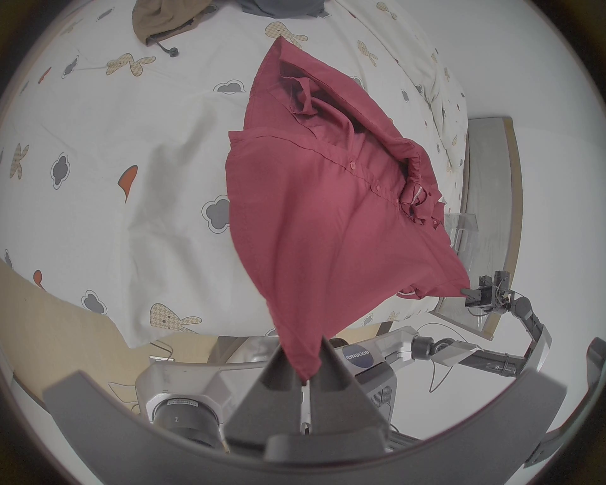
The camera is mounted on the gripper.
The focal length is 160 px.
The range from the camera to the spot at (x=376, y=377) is 10.1in.
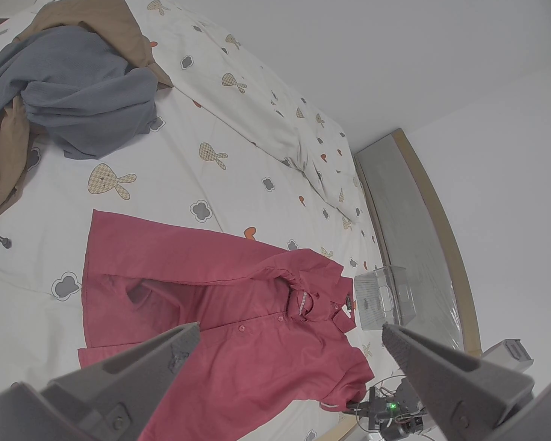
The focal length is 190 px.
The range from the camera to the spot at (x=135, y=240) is 9.0in.
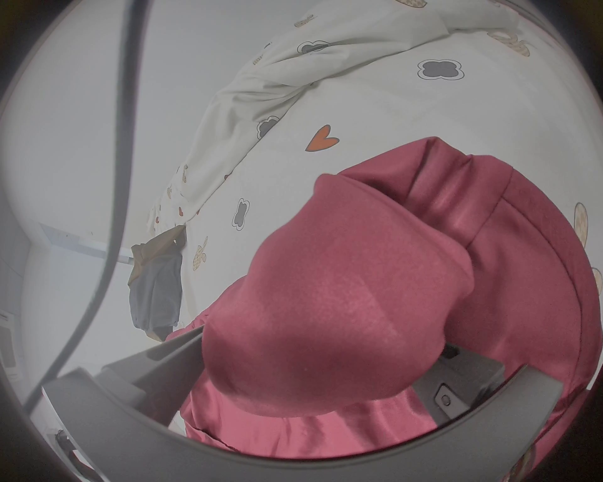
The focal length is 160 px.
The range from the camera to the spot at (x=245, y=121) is 9.0in.
